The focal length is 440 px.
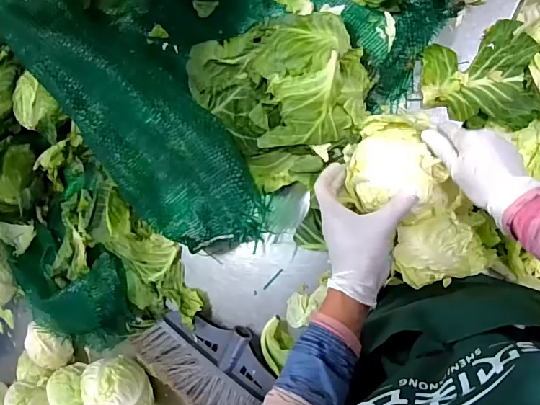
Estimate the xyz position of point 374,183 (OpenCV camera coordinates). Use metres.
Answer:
(0.110, -0.020, 0.459)

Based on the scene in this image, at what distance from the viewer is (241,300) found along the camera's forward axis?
0.64 meters

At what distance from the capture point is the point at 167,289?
0.68 metres

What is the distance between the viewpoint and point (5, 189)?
769mm

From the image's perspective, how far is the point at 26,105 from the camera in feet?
2.43

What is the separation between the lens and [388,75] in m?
0.53

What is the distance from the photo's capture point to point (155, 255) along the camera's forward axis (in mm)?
683

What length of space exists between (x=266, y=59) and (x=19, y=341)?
898 mm

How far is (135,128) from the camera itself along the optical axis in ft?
1.81

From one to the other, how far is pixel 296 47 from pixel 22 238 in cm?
74.7

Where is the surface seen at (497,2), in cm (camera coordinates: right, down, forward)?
(28.5, -26.8, 48.4)

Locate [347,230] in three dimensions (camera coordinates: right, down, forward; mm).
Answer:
(76, 28, 430)

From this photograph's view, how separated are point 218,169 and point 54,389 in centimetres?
52.3

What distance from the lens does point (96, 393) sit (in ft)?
2.04

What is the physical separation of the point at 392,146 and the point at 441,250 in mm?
158

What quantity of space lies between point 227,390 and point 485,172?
0.47 metres

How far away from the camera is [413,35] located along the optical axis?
500 millimetres
